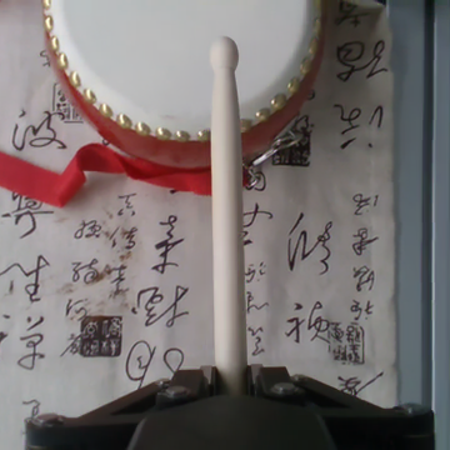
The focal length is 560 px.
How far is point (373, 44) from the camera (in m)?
0.447
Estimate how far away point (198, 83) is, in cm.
32.7
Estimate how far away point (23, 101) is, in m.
0.434
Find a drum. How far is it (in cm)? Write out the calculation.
Pixel: (128, 48)
Endpoints: (60, 83), (313, 83)
Apparent size = 313 - 60 = 253 px
Actual size ≈ 15.6 cm
Depth = focal length · actual size / apparent size = 560 · 15.6 / 253 = 34.5 cm
